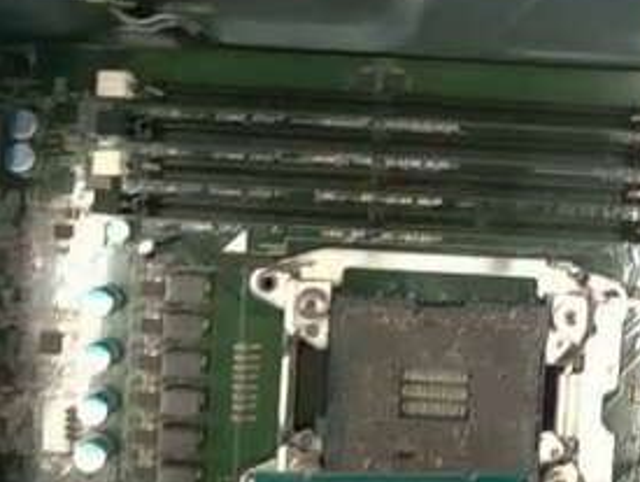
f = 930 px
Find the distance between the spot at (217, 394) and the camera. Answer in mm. 256 millimetres
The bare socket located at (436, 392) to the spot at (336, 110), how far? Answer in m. 0.082 metres
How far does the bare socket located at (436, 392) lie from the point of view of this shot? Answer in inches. 10.0 inches
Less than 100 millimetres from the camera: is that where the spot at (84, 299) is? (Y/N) N
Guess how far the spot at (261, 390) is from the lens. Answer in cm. 25.6 centimetres
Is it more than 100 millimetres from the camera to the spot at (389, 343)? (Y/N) Y
